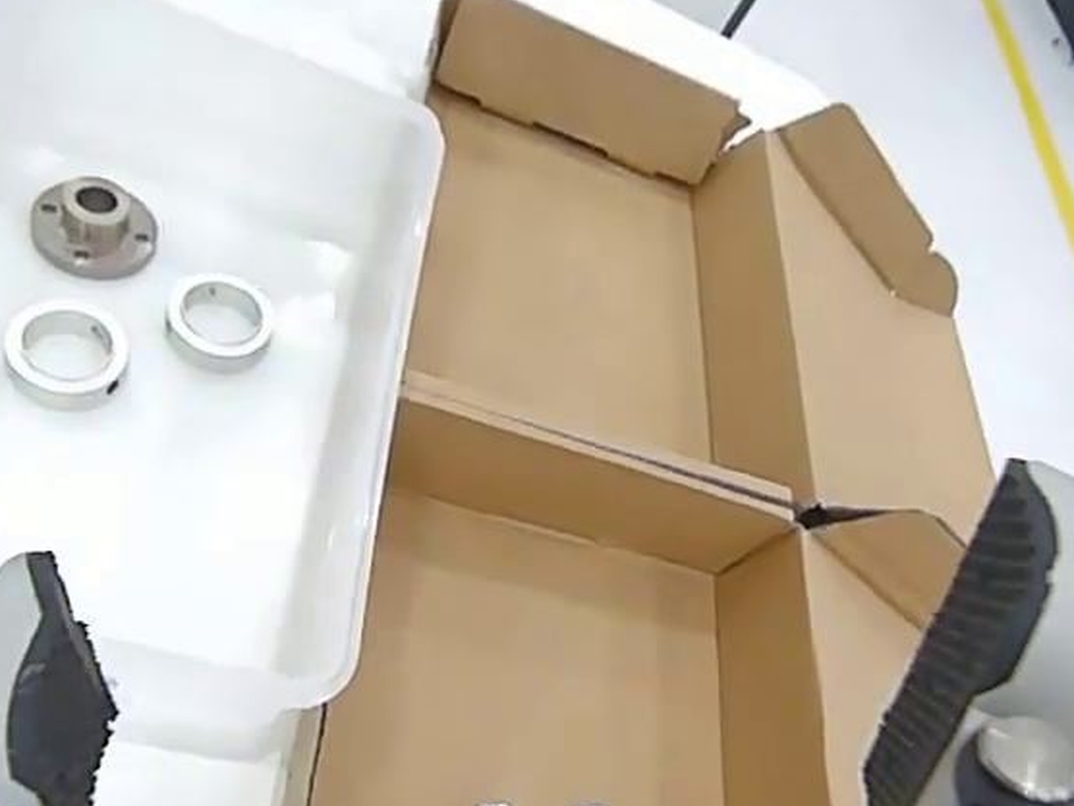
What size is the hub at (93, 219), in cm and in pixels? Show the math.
Real span ≈ 4.9 cm
Opposite edges: (93, 176), (93, 279)
Span in pixels = 279 - 176 = 103 px
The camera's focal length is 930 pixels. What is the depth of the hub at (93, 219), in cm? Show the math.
Depth = focal length × real span / span in pixels = 930 × 4.9 / 103 = 44.2 cm
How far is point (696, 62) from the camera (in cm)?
77.4
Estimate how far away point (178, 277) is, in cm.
45.5
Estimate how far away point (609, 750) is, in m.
0.43
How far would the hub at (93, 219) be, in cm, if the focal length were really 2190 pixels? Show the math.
Depth = focal length × real span / span in pixels = 2190 × 4.9 / 103 = 104.2 cm
